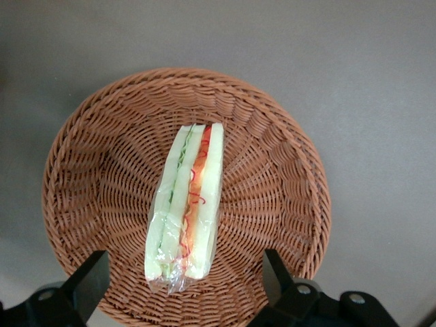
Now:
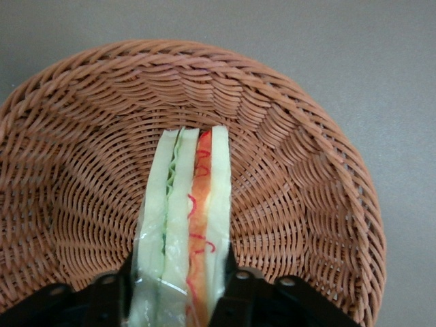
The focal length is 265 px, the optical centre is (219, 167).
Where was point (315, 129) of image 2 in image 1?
[282, 125]
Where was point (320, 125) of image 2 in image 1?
[286, 123]
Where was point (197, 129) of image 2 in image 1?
[203, 125]
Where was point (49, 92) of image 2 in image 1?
[107, 102]
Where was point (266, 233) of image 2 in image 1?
[254, 198]
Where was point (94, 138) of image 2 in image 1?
[130, 132]
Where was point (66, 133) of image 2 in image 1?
[112, 129]
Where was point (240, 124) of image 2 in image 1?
[234, 121]
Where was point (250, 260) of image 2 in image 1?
[242, 218]
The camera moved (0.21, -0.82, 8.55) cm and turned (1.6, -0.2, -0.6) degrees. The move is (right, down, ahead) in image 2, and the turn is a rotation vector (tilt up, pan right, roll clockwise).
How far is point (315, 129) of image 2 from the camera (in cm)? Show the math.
Match in image 1: (282, 125)
Lens distortion: small
With the camera's turn undone = (282, 125) rotated by (-1.6, 0.2, 0.6) degrees = (283, 133)
Parallax in x = 283 - 315 = -32 px
Pixels from centre = 283 - 219 = 64 px
Depth = (focal length · move right - pixels from centre · move ahead) / parallax = (265 · 0.21 - 64 · 8.55) / (-32) = (55.65 - 547.2) / (-32) = -491.55 / (-32) = 15.4 cm
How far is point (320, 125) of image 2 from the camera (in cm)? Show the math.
Match in image 1: (286, 123)
Lens distortion: small
With the camera's turn undone = (286, 123) rotated by (-1.6, 0.2, 0.6) degrees = (287, 131)
Parallax in x = 287 - 320 = -33 px
Pixels from centre = 287 - 219 = 68 px
Depth = (focal length · move right - pixels from centre · move ahead) / parallax = (265 · 0.21 - 68 · 8.55) / (-33) = (55.65 - 581.4) / (-33) = -525.75 / (-33) = 15.9 cm
